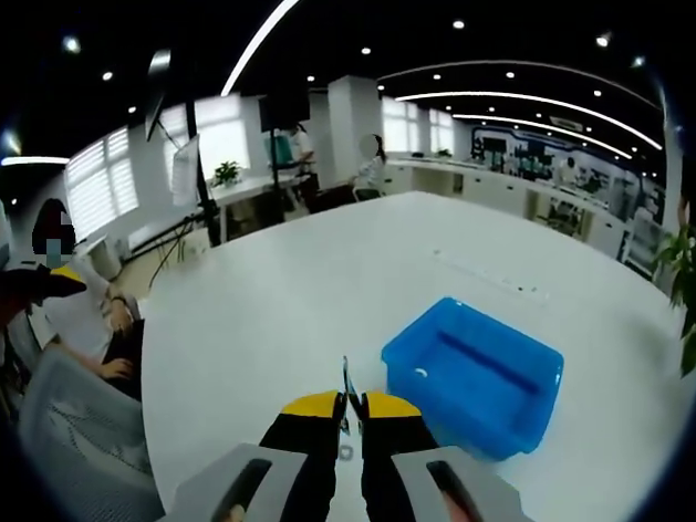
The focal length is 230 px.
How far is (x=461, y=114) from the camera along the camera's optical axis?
484.0 cm

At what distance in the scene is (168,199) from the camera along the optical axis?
10.093ft

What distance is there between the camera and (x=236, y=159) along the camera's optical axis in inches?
144.23

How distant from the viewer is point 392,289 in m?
0.373

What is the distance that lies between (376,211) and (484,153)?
5.172 m

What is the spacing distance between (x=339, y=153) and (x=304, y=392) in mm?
4378

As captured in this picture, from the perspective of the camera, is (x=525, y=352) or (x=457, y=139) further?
(x=457, y=139)

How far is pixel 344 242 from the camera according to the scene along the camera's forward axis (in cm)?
55.7

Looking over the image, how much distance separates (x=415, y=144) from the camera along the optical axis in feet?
17.613

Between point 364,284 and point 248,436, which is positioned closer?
point 248,436

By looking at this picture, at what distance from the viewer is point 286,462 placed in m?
0.046

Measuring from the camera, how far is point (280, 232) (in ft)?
2.190

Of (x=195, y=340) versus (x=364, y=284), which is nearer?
(x=195, y=340)

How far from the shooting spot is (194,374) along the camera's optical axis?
0.744ft

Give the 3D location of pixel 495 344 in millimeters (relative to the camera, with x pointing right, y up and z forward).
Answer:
(164, -90, 212)

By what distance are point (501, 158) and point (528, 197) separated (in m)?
3.112

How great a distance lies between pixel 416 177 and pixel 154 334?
327.7cm

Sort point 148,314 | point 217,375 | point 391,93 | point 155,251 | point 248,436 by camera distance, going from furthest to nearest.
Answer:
point 391,93 > point 155,251 > point 148,314 > point 217,375 > point 248,436

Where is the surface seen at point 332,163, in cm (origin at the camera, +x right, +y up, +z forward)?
(-32.8, 208.8, 467.7)

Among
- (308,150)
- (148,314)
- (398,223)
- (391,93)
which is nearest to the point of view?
(148,314)

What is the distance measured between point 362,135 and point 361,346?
420.2cm

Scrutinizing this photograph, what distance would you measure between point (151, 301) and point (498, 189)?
2.750m

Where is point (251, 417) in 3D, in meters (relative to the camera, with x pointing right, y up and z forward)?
(-0.098, -0.156, 0.183)
